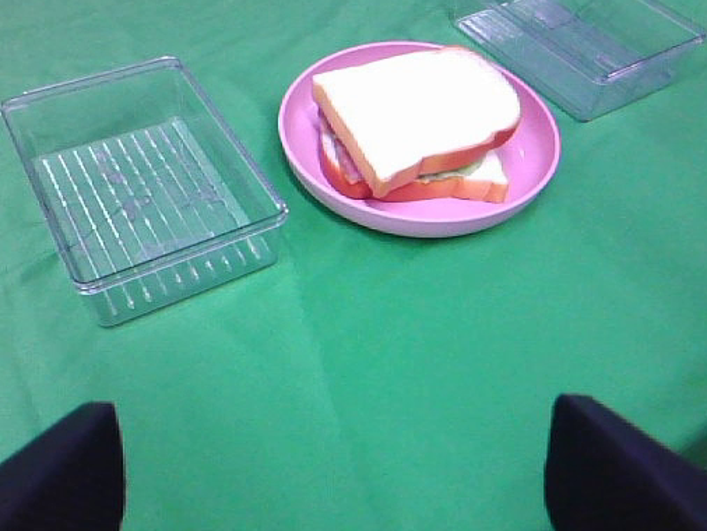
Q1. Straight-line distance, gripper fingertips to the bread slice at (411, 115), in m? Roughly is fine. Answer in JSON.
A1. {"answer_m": 0.41}

